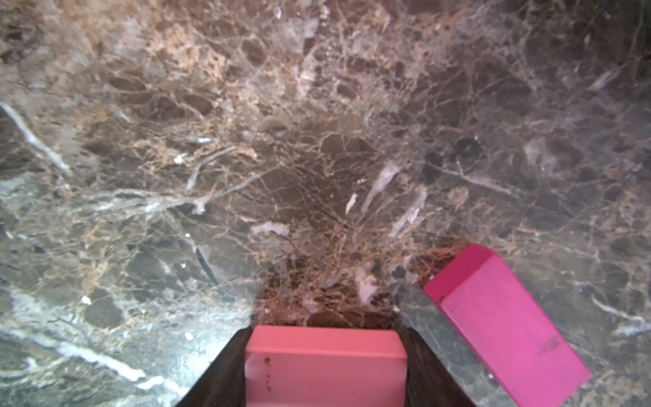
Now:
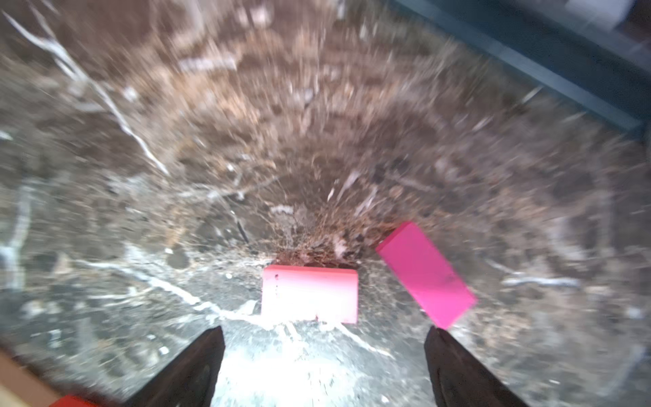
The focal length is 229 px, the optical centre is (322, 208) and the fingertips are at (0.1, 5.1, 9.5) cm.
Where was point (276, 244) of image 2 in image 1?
[263, 284]
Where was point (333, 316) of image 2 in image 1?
out of view
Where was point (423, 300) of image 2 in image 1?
[507, 378]
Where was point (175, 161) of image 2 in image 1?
[78, 148]
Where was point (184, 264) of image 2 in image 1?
[114, 321]
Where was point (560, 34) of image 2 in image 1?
out of view
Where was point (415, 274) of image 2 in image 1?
[494, 338]
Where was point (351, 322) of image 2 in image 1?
out of view
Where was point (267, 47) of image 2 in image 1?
out of view
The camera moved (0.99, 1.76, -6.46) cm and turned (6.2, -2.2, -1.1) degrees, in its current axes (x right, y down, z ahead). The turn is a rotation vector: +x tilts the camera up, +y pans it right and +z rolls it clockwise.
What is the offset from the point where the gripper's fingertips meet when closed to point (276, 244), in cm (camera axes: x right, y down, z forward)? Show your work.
Match in image 1: (263, 284)
Lens distortion: small
With the camera's turn undone = (263, 284) rotated by (-6.2, 2.2, 1.1) degrees = (268, 311)
Disparity in y = 311 - 244 = 67 px
Pixels from centre = 311 - 208 = 103 px
Depth = (focal length * move down - pixels from centre * move ahead) / disparity = (229 * 1.76 - 103 * (-6.46)) / 67 = (403.04 - (-665.38)) / 67 = 1068.42 / 67 = 15.9 cm
Right of the camera ≈ -3.2 cm
Down from the camera ≈ 2.3 cm
Offset = (right, down, depth) - fingertips = (-3.2, 2.3, 15.9) - (0.1, 5.1, 9.5) = (-3.3, -2.8, 6.4) cm
Would the fingertips close on that exact spot? no
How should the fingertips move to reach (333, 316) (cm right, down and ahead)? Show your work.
Match in image 1: out of view, so can't triangulate
Depth ≈ 14.2 cm
Right of the camera ≈ 0.7 cm
Down from the camera ≈ 6.2 cm
Offset = (right, down, depth) - fingertips = (0.7, 6.2, 14.2) - (0.1, 5.1, 9.5) = (0.6, 1.1, 4.7) cm
Would the fingertips close on that exact spot? no
